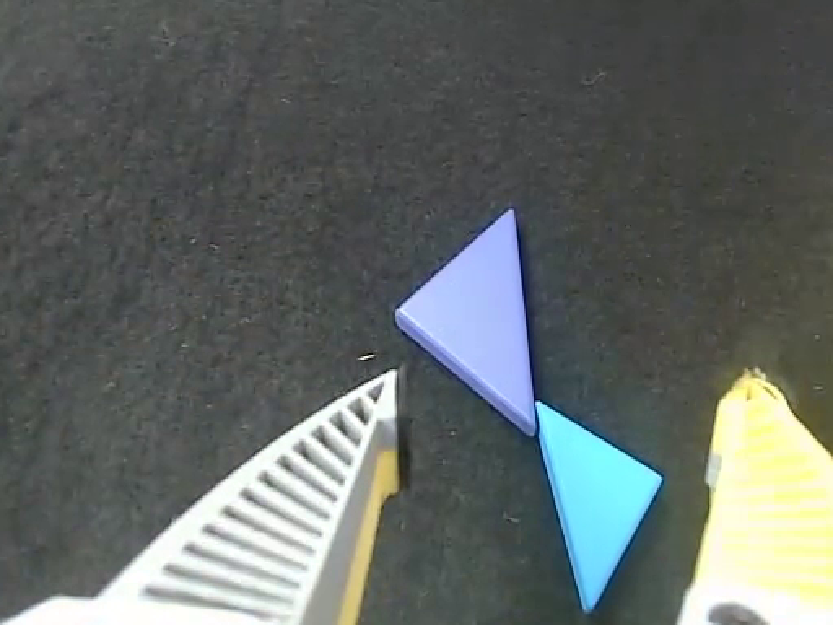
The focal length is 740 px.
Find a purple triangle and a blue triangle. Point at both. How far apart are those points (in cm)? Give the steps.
Purple triangle: at (475, 323), depth ≈ 19.3 cm
Blue triangle: at (594, 495), depth ≈ 17.3 cm
Gap in the image plane ≈ 4.7 cm
Depth gap = 19.3 - 17.3 = 2.0 cm
Straight-line distance = √(gap in the image plane² + depth gap²) = √(4.7² + 2.0²) = 5.1 cm
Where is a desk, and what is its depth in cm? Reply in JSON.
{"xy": [186, 74], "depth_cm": 25.3}
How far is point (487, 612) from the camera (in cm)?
16.5
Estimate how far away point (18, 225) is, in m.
0.223
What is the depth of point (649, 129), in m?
0.236
